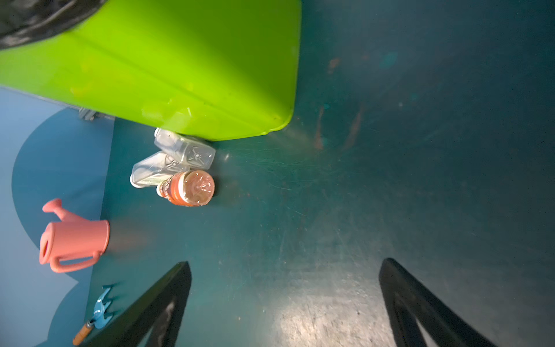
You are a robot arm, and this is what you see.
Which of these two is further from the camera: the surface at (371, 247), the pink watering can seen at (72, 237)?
the pink watering can seen at (72, 237)

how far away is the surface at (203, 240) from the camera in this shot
roughly 350 millimeters

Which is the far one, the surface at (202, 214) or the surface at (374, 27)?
the surface at (202, 214)

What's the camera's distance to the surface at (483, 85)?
roughly 181 millimeters

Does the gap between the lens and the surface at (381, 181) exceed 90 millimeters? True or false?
true

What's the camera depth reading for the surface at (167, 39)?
roughly 144 millimeters

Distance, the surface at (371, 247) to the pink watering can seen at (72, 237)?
roughly 724 millimeters

